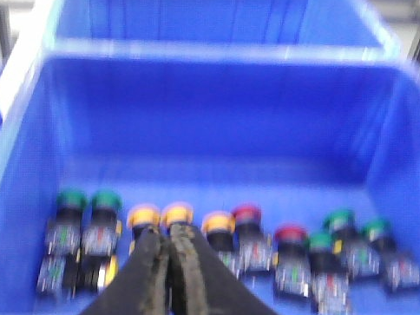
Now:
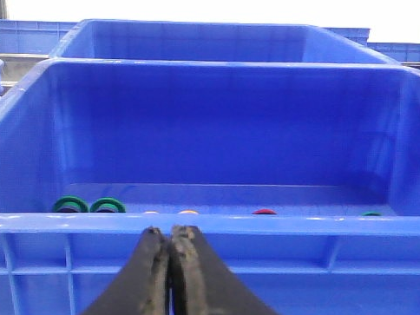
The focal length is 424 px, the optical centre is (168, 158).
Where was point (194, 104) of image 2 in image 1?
[189, 94]
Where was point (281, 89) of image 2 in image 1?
[276, 82]
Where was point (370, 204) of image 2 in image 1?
[348, 185]
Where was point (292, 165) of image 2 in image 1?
[280, 145]
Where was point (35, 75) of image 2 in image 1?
[32, 82]
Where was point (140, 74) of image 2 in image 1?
[135, 67]
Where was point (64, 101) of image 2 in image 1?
[61, 90]
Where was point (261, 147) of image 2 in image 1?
[252, 130]
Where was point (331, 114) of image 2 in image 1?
[322, 104]
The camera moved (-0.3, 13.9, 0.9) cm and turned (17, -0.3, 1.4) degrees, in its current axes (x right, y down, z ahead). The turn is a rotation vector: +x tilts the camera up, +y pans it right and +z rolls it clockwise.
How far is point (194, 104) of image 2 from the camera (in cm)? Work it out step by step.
Match in image 1: (189, 94)
Lens distortion: small
Without the rotation = (189, 94) rotated by (-17, 0.3, -1.4) degrees = (191, 220)
Parallax in y = 220 - 104 = 116 px
Pixels from centre = 220 - 158 = 62 px
Depth = (focal length * move down - pixels from centre * move ahead) / parallax = (424 * 13.9 - 62 * 0.9) / 116 = (5893.6 - 55.8) / 116 = 5837.8 / 116 = 50.3 cm
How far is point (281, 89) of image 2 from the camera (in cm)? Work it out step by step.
Match in image 1: (276, 82)
Lens distortion: small
Without the rotation = (276, 82) rotated by (-17, 0.3, -1.4) degrees = (277, 206)
Parallax in y = 206 - 89 = 117 px
Pixels from centre = 206 - 158 = 48 px
Depth = (focal length * move down - pixels from centre * move ahead) / parallax = (424 * 13.9 - 48 * 0.9) / 117 = (5893.6 - 43.2) / 117 = 5850.4 / 117 = 50.0 cm
